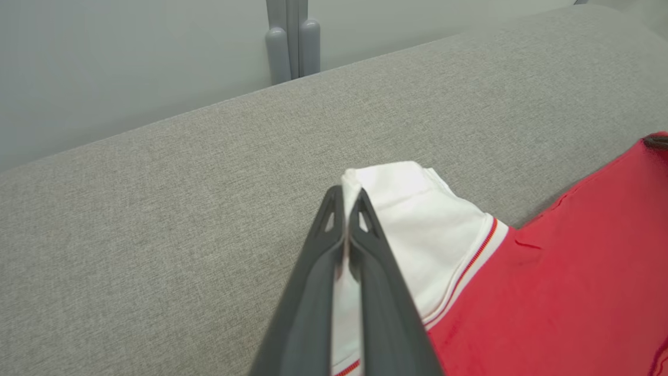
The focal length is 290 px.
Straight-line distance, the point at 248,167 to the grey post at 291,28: 15.9 inches.
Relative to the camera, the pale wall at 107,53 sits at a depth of 16.2 inches.
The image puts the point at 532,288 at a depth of 7.6 inches.
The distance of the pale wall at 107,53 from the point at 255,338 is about 18.7 inches.
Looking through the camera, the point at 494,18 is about 29.1 inches away.
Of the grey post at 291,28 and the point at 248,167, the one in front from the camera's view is the point at 248,167.
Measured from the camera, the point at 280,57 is 21.4 inches away.
